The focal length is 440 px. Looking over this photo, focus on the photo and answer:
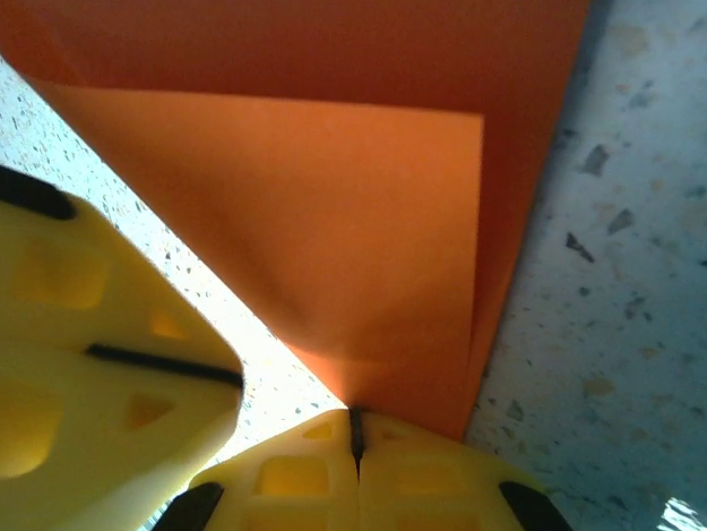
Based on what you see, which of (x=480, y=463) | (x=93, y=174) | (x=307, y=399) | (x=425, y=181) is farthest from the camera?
(x=93, y=174)

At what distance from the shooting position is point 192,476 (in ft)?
0.21

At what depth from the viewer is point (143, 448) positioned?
0.05 meters

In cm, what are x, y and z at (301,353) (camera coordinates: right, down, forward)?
(-1.0, 1.7, 8.3)

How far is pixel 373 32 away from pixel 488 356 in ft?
0.15

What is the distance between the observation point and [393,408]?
81 millimetres

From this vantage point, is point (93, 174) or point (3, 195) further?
point (93, 174)

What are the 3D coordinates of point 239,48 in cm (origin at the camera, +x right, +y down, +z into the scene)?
(-1.7, -3.2, 6.5)

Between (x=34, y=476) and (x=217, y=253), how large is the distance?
34mm

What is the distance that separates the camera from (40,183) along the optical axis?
64 millimetres

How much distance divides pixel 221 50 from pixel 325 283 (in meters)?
0.04

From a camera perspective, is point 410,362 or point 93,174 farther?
point 93,174

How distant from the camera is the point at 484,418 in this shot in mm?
71

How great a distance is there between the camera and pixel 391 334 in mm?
65

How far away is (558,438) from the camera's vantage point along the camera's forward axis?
64 mm

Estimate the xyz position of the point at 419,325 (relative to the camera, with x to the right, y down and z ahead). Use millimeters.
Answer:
(9, 8, 62)

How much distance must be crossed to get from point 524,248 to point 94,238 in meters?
0.06

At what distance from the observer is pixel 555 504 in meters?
0.07

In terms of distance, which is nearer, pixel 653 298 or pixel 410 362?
pixel 653 298

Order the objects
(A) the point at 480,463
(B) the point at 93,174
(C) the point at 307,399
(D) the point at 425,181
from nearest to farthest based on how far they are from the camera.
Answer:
(D) the point at 425,181 → (A) the point at 480,463 → (C) the point at 307,399 → (B) the point at 93,174

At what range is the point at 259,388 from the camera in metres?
0.12

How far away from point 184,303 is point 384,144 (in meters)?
0.04

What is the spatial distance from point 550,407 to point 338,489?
1.26 inches
